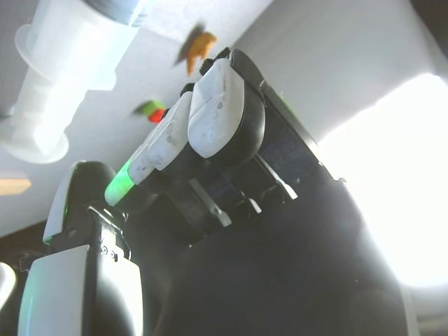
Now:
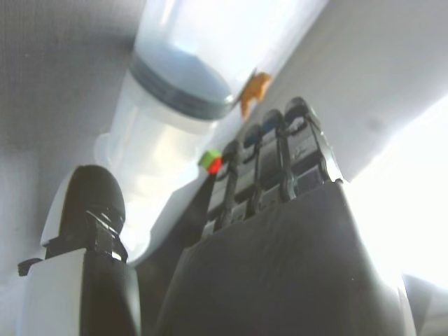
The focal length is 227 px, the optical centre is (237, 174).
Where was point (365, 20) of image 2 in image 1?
[319, 23]
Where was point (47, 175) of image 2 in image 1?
out of view
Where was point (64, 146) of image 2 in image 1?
out of view
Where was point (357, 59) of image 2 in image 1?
[308, 57]
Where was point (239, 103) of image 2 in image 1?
[186, 60]
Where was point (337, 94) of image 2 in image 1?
[287, 85]
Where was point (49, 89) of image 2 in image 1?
out of view
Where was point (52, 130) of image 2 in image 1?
out of view
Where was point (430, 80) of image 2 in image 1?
[362, 89]
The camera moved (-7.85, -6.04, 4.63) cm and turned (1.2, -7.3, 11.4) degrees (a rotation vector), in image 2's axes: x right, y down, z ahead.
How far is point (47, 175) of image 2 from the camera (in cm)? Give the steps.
Match in image 1: out of view, so can't triangulate
Depth by eye ~ 16.7 cm
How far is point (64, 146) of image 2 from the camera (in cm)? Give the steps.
Match in image 1: out of view, so can't triangulate
Depth by eye ~ 16.1 cm
